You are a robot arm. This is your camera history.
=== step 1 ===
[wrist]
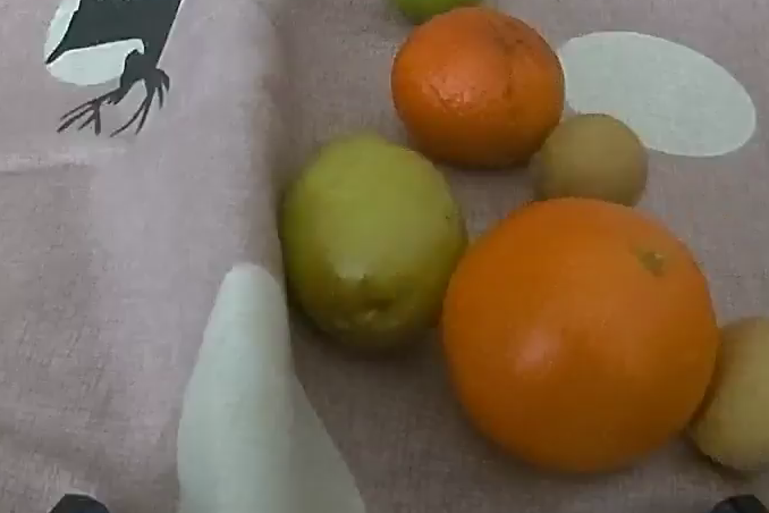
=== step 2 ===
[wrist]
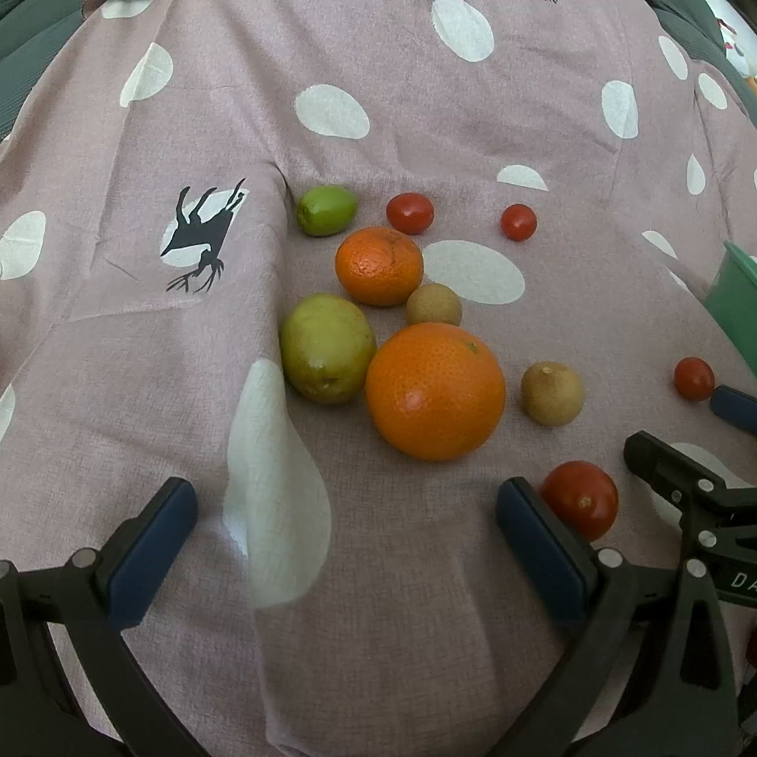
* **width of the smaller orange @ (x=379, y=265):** 4.0 cm.
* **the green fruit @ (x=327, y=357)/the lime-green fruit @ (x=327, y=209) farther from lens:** The lime-green fruit.
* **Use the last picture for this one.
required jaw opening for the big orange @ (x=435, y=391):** 4.3 cm.
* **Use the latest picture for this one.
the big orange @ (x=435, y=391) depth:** 9.5 cm.
